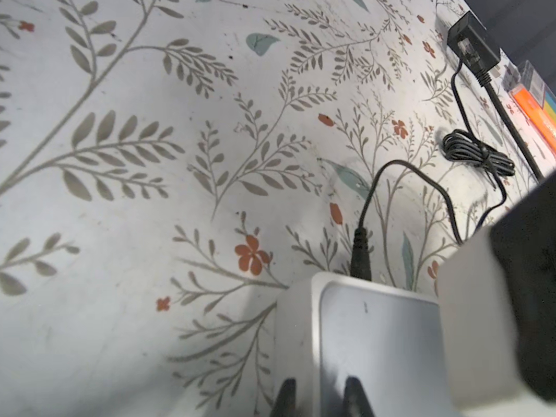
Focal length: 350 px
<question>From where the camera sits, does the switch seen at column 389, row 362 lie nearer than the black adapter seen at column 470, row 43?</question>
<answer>yep</answer>
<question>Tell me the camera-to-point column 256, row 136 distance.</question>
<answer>15.1 cm</answer>
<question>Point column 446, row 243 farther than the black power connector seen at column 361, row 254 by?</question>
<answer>4.9 cm</answer>
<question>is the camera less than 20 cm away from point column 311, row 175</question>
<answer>yep</answer>
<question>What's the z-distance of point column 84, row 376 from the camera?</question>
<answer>9.3 cm</answer>
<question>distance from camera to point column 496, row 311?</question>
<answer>5.7 cm</answer>
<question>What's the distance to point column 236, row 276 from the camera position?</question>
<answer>12.2 cm</answer>
